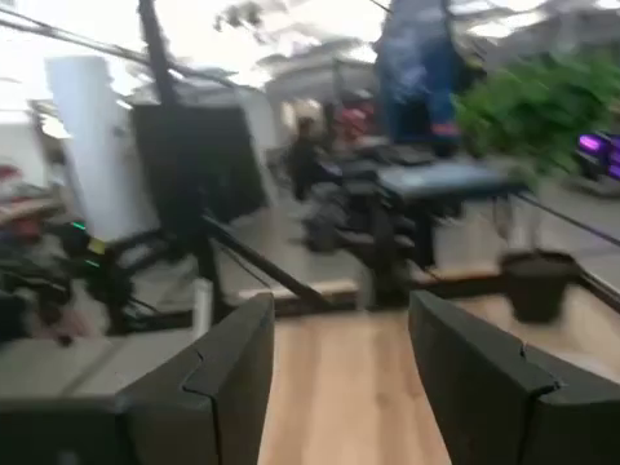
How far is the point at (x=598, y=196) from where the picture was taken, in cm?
The depth is 457 cm.
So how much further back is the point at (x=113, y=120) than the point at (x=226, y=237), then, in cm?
The gap is 324 cm.
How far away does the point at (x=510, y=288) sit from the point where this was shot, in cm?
Somewhere near 71 cm.
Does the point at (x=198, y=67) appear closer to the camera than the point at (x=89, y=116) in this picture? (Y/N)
N
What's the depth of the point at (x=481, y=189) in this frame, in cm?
It's 122 cm away.
